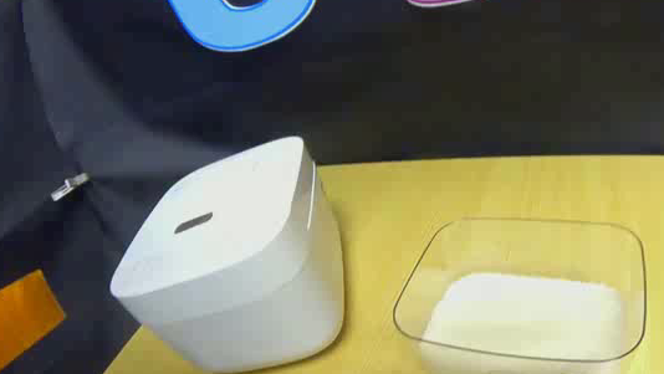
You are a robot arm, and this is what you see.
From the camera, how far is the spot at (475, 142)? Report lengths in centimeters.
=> 64.2 cm
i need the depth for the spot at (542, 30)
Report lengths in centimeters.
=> 44.2 cm
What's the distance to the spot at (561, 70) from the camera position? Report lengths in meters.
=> 0.481 m
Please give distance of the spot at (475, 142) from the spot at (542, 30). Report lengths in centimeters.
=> 25.5 cm
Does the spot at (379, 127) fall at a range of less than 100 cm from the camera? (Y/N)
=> Y
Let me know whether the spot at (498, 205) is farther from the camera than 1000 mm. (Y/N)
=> N
